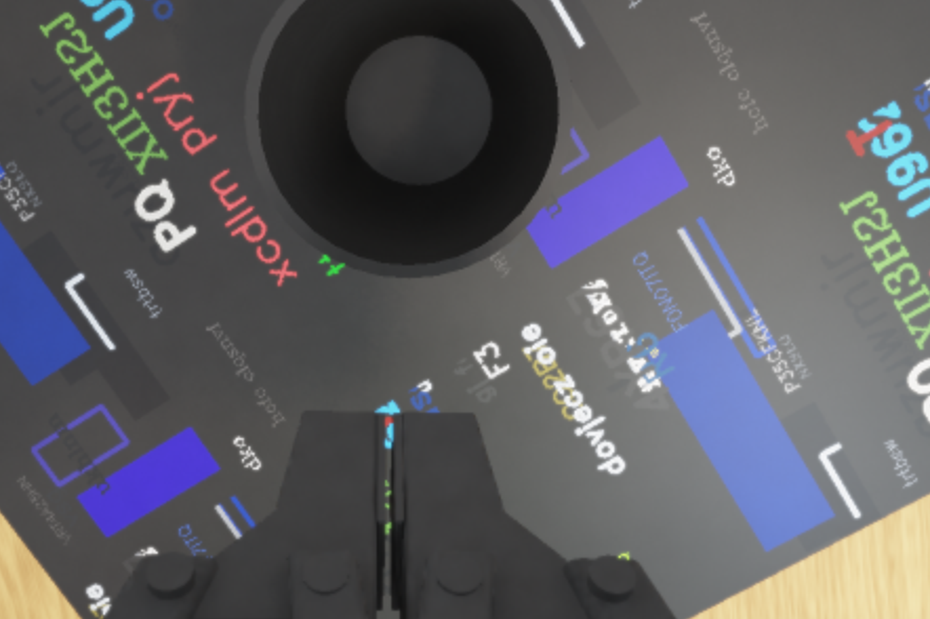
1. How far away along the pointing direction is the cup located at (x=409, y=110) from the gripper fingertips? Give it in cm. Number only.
17.5
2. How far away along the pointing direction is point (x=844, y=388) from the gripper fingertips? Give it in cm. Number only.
13.4
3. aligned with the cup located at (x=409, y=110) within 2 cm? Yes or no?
No.
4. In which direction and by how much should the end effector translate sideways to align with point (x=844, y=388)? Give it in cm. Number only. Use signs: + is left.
-14.5
